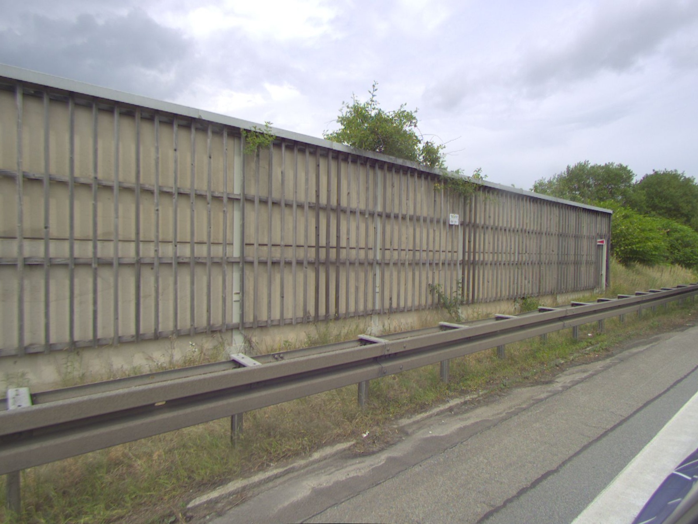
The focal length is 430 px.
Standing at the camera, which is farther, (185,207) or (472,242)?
(472,242)

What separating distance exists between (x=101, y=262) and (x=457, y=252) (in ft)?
20.8

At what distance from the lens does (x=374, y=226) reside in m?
7.01

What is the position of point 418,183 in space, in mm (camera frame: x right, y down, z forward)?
(1243, -1361, 7819)

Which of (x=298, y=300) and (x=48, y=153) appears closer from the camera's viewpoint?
(x=48, y=153)

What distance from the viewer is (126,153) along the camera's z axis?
4.51 m

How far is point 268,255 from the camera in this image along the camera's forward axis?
563cm

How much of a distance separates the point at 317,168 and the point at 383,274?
207cm

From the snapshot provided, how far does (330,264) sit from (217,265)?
1.70 meters

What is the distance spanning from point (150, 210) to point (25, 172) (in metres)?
1.16

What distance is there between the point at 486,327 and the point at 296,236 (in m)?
4.09

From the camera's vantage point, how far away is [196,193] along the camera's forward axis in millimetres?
5056

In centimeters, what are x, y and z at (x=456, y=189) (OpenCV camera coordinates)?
(207, -135, 840)

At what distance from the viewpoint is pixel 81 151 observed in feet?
13.9

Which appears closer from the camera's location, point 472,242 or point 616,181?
point 472,242

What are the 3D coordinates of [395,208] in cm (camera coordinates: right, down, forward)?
(78, -88, 738)

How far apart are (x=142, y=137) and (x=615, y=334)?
8.45 m

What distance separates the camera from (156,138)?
15.1 ft

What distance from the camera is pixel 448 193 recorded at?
328 inches

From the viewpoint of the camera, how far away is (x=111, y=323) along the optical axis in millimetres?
4460

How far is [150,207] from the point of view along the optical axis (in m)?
4.70

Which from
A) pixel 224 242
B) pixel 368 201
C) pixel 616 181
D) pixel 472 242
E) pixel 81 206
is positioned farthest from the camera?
pixel 616 181

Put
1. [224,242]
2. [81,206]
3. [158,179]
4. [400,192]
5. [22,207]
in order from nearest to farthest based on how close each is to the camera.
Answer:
[22,207] → [81,206] → [158,179] → [224,242] → [400,192]
